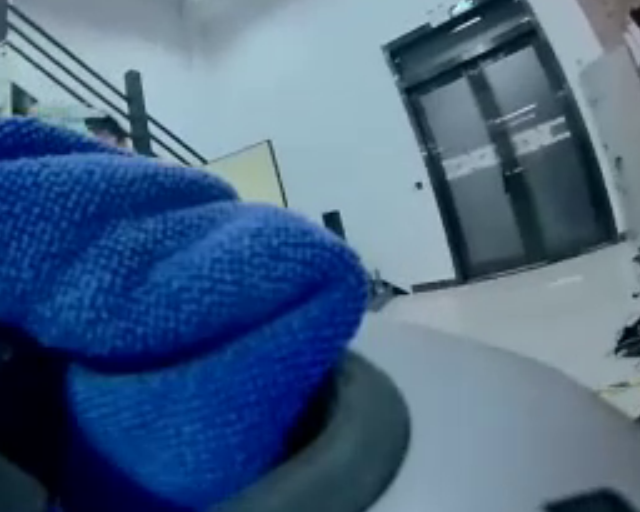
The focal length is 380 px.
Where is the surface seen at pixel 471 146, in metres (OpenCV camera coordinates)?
(1.938, -1.229, 4.876)

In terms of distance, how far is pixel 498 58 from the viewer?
173.76 inches

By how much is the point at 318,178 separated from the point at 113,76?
3414 mm

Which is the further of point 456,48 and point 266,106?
point 266,106

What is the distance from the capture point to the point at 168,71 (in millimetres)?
5327

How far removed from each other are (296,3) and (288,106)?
1641mm

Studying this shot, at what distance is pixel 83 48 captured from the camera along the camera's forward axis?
3956 mm

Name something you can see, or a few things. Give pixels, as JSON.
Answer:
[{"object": "bunched blue cloth", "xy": [108, 268]}]

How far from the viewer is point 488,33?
4338 millimetres

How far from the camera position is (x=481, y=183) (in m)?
4.955

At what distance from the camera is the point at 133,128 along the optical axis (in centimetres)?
345.2

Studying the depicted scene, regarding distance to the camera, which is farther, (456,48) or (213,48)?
(213,48)

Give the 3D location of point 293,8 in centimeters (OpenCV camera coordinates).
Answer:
(-15.8, -370.4, 511.5)

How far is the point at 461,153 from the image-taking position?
495.1 centimetres

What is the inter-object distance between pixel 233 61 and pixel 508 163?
4.426 meters

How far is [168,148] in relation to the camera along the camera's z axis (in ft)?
13.160

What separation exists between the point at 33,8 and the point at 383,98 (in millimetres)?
5055
